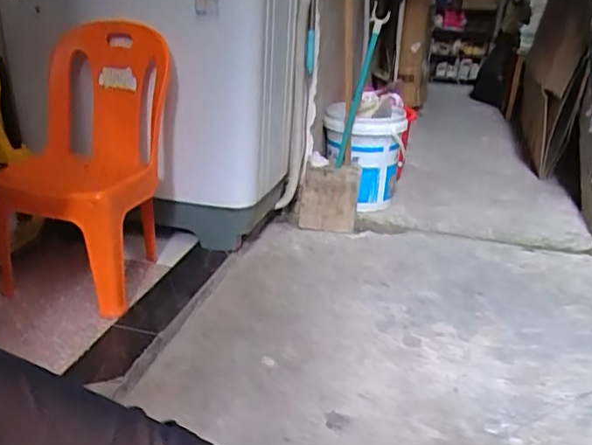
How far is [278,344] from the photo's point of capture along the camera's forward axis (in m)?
1.48

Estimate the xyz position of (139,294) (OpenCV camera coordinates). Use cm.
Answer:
(-42.0, 19.3, 156.5)

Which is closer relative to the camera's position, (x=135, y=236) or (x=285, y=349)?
(x=285, y=349)

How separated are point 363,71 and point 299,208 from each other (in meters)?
0.53

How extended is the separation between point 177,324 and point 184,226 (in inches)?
15.16

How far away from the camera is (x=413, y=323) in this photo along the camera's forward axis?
5.141 feet

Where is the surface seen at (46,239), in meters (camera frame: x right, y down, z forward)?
(-0.695, 0.049, 1.631)

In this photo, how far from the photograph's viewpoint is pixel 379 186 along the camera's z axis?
2.19m

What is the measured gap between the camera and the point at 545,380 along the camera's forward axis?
1.39m

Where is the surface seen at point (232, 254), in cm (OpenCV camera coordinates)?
(-19.4, 9.9, 177.7)

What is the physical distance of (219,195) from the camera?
5.630 feet

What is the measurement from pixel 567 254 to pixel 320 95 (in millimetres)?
1019

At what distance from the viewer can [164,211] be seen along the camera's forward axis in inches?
68.10

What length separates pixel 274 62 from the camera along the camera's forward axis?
1.63 meters

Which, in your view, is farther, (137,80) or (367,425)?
(137,80)

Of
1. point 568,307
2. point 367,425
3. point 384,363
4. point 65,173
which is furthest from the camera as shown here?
point 568,307

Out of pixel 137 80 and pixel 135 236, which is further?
pixel 135 236

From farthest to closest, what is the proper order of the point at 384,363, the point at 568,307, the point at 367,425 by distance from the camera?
the point at 568,307 > the point at 384,363 > the point at 367,425

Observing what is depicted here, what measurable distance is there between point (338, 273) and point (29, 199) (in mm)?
853

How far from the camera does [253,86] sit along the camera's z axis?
164.6cm

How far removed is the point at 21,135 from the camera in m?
1.58

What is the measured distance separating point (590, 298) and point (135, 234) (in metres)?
1.36

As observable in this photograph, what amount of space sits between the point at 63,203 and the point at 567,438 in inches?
46.88
